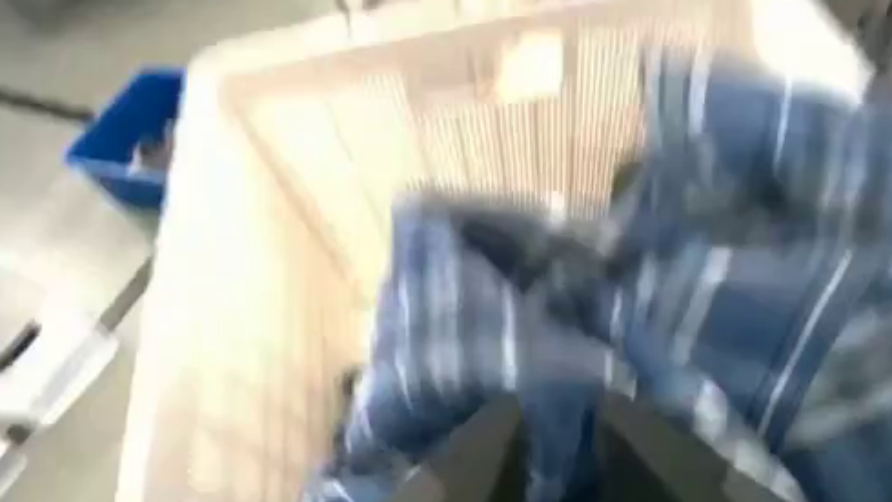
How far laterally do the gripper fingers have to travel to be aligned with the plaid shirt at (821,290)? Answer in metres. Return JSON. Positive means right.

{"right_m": 0.056}

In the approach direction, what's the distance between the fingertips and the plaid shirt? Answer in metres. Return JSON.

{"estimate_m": 0.024}

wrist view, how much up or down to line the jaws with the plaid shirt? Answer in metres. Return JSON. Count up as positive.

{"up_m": 0.019}

